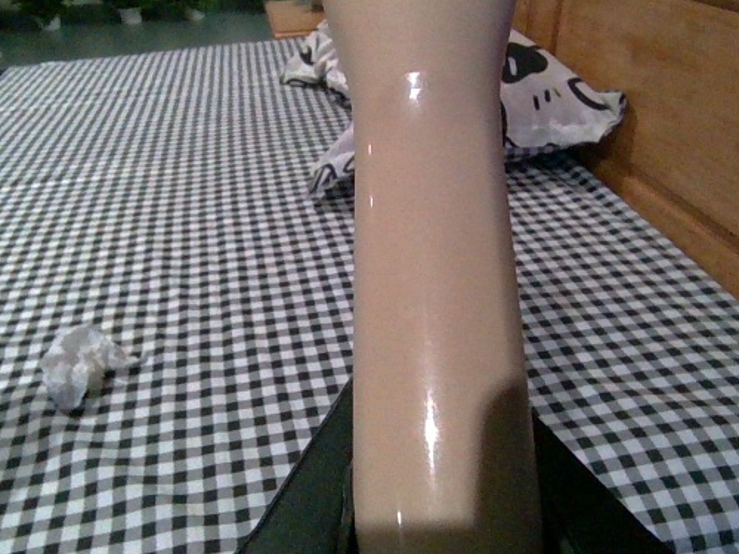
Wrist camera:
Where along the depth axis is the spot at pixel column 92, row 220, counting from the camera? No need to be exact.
77 cm
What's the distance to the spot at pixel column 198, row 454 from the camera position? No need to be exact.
45 cm
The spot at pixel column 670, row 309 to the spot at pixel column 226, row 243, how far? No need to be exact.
49 cm
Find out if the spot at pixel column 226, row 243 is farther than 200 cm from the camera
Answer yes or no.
no
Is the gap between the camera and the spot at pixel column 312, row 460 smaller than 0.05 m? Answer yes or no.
no
